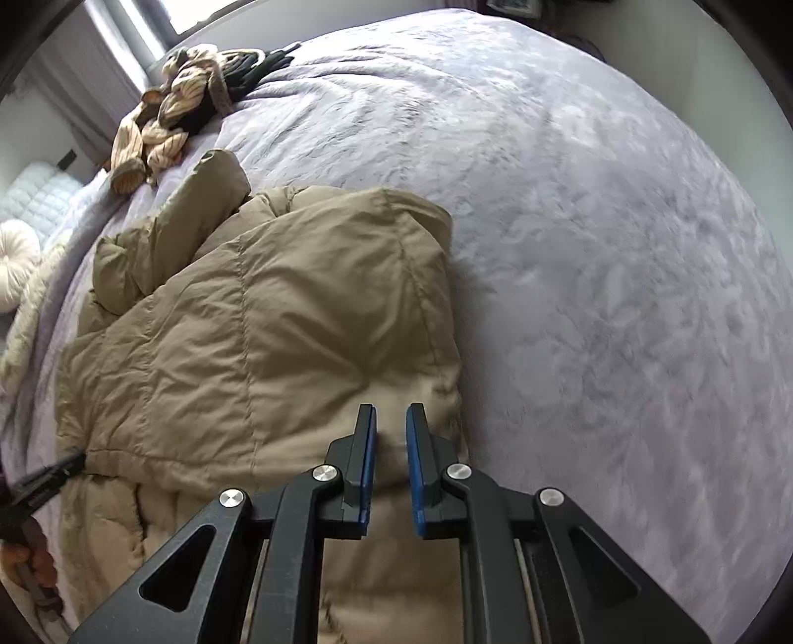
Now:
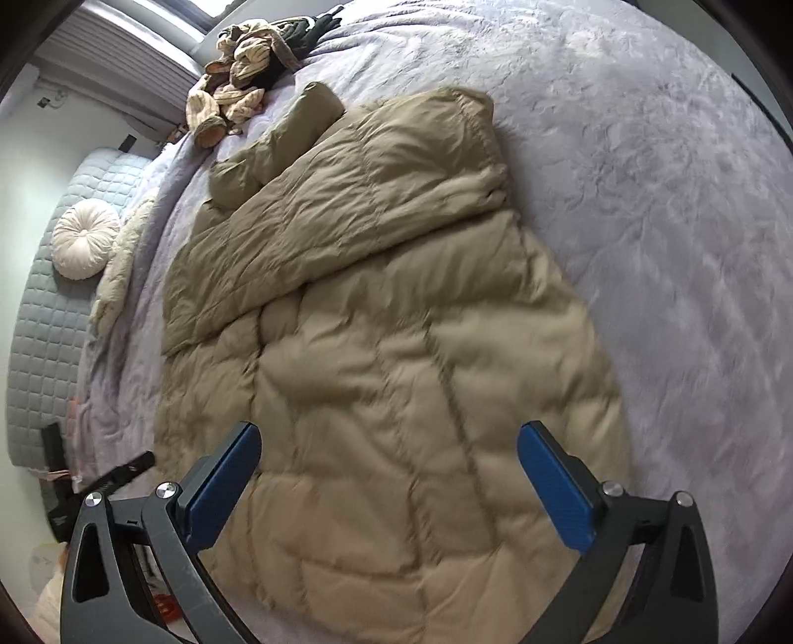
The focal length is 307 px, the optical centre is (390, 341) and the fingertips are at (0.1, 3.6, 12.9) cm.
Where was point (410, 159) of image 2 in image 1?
[308, 346]
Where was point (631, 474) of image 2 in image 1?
out of view
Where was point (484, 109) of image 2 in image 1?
[438, 253]
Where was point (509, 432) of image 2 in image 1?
out of view
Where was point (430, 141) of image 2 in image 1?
[344, 318]
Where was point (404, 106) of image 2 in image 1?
[314, 224]
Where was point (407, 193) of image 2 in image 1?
[298, 416]
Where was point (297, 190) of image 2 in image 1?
[162, 341]
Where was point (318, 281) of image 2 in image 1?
[191, 496]
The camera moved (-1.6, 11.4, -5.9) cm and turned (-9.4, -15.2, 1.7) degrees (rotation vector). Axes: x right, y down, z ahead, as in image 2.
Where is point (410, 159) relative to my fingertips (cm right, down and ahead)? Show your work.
In image 1: (308, 346)
Lens distortion: too large to triangulate
Depth by eye ≈ 19.9 cm
Right of the camera ≈ 1.5 cm
Down from the camera ≈ -13.5 cm
From the fingertips = (right, down, depth) − fingertips = (1.5, -13.5, 19.9) − (0.1, 3.6, 12.9) = (1.4, -17.1, 7.0) cm
Between the fingers? no
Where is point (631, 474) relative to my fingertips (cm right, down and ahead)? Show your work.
In image 1: out of view, so can't triangulate
Depth by eye ≈ 13.2 cm
Right of the camera ≈ 14.9 cm
Down from the camera ≈ 8.3 cm
From the fingertips = (right, down, depth) − fingertips = (14.9, 8.3, 13.2) − (0.1, 3.6, 12.9) = (14.8, 4.7, 0.3) cm
Between the fingers? no
